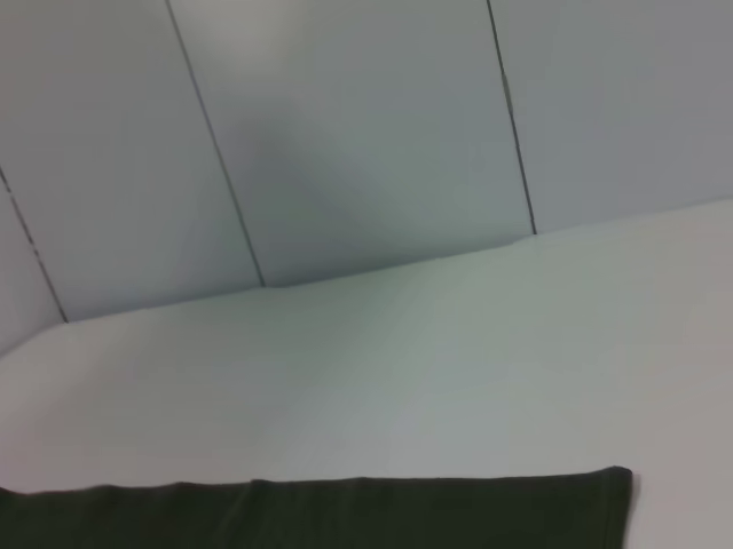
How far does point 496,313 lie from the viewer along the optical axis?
680 millimetres

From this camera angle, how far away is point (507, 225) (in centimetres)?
85.1

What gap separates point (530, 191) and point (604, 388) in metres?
0.381

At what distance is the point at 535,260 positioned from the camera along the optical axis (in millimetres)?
796

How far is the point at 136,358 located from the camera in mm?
855

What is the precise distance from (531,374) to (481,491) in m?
0.144

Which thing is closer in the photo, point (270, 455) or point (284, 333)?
point (270, 455)

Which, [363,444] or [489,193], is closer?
[363,444]

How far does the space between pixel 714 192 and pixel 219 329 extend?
0.602 m

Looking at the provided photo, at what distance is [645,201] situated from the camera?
804 millimetres

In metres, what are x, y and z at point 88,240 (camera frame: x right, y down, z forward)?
(-0.426, -0.054, 1.048)

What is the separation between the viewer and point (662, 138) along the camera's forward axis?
30.37 inches

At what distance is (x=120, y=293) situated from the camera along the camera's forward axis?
1067 millimetres

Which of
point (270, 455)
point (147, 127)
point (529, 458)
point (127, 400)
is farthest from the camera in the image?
point (147, 127)

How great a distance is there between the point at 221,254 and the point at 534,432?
62.5cm

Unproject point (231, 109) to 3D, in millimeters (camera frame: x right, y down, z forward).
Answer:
(-181, -216, 897)

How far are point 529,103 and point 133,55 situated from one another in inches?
20.14

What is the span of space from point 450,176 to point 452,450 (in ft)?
1.458

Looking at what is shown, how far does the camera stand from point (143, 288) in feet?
3.447

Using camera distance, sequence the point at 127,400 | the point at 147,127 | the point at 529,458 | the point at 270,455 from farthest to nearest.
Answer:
1. the point at 147,127
2. the point at 127,400
3. the point at 270,455
4. the point at 529,458

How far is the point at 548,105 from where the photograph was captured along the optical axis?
78.9cm

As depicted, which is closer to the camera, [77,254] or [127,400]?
[127,400]

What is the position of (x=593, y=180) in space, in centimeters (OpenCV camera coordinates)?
(25.6, -11.2, 80.8)
